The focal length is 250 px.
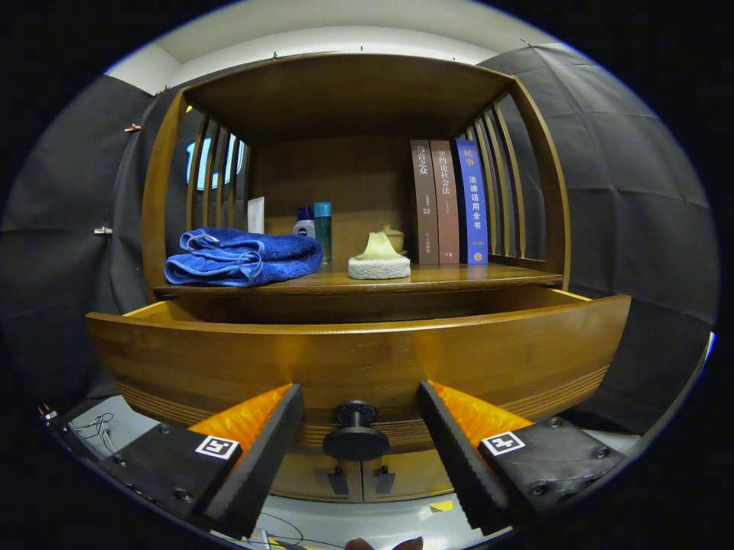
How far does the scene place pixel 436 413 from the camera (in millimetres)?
100

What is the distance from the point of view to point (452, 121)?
45.8cm

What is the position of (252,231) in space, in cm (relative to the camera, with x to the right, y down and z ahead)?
(-25.1, -11.3, 50.5)

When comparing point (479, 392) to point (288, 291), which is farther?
point (288, 291)

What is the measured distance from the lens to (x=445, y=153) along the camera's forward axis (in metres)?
0.40

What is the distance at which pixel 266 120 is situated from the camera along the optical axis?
1.367 ft

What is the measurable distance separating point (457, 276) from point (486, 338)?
0.541ft

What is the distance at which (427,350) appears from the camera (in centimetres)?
13.2

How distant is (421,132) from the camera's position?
0.54 metres

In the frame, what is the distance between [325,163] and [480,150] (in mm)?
369

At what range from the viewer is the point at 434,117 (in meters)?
0.45

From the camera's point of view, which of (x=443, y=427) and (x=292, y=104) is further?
(x=292, y=104)

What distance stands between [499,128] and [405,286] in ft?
1.29

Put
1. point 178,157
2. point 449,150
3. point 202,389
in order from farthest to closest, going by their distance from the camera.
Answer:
point 178,157 → point 449,150 → point 202,389

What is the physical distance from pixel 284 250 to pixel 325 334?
0.21 metres

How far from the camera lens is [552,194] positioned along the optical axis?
25.1 centimetres

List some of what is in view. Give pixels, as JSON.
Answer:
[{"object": "wooden cabinet", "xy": [355, 92]}]

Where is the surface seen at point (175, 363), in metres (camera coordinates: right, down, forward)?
(-0.133, 0.069, 0.125)
